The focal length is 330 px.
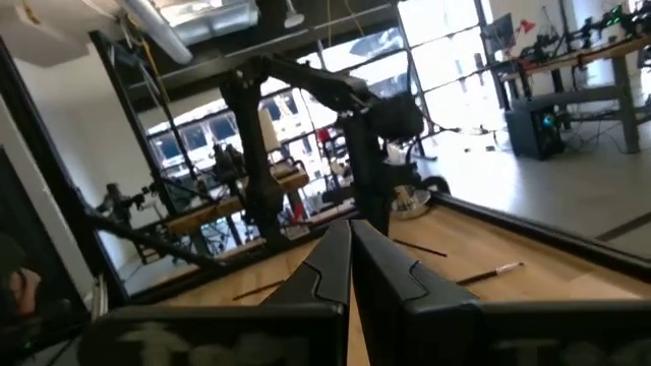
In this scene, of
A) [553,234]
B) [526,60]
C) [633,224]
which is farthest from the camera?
[526,60]

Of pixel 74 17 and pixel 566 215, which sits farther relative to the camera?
pixel 74 17

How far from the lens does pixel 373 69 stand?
15.566 feet

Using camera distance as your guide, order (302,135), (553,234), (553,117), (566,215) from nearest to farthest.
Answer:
(553,234) < (566,215) < (553,117) < (302,135)

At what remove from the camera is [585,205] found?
2081mm

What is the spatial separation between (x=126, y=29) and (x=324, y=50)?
253.8cm

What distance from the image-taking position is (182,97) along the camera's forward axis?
4.50 m

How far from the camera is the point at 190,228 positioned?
178.7 cm

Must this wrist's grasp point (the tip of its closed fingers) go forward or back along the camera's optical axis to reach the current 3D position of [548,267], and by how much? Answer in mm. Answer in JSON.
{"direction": "forward", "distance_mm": 291}

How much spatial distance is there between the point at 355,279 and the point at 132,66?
2819mm

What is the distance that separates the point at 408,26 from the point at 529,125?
2.34 meters

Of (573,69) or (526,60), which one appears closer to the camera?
(573,69)

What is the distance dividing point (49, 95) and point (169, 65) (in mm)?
1389

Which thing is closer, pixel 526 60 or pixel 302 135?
pixel 526 60

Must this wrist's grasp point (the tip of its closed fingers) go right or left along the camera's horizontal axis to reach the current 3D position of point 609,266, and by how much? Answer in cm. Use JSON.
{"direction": "right", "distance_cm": 30.8}

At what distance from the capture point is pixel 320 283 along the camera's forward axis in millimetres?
65

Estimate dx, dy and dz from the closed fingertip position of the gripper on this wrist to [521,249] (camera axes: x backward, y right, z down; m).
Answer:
(-0.347, 0.265, 0.078)

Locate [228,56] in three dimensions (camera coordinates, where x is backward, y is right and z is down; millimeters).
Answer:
(-4561, -1314, -1711)

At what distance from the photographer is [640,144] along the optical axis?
2.62 meters

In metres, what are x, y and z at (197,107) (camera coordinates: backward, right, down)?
(-4.553, -1.732, -1.005)

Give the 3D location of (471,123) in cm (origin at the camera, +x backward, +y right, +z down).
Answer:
(-474.3, 213.2, -81.4)

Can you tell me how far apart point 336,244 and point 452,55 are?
521.1 centimetres

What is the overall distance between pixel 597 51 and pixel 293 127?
3.19 m

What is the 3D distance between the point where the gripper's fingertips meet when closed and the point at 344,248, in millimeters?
27

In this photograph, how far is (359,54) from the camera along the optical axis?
470.2cm

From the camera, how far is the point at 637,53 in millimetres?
2667

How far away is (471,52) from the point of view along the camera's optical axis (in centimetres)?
460.9
